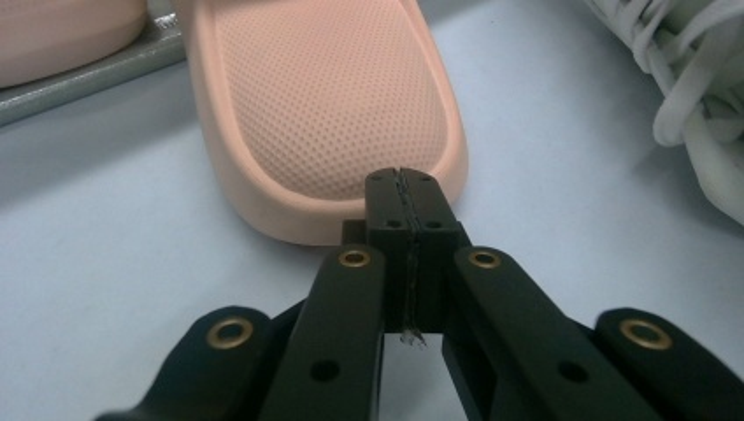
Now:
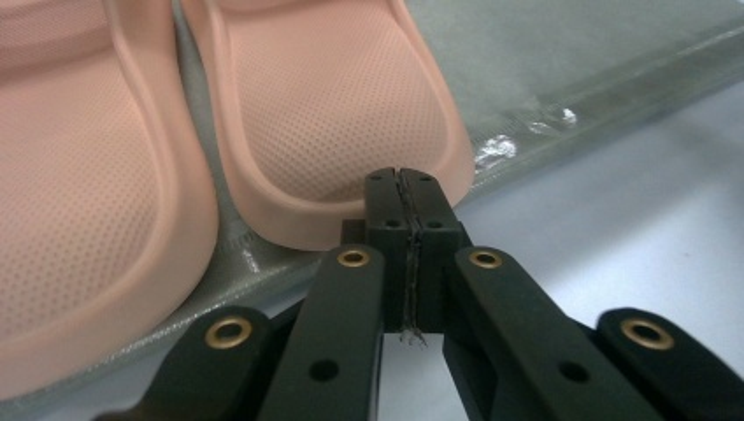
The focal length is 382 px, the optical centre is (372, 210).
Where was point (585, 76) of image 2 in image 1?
out of view
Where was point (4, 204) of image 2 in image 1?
out of view
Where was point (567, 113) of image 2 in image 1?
out of view
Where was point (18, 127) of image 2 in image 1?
out of view
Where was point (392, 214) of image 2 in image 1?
on the gripper
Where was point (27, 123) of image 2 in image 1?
out of view
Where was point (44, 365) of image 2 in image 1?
[23, 64]
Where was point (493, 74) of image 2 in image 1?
out of view
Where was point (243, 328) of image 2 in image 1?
on the gripper
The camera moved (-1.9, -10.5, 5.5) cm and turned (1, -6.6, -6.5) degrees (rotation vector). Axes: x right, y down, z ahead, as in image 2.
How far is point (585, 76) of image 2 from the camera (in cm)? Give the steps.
In image 1: out of view, so can't triangulate
Estimated depth ≈ 19.2 cm
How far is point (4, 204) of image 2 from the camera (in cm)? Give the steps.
In image 1: out of view, so can't triangulate
Estimated depth ≈ 10.7 cm
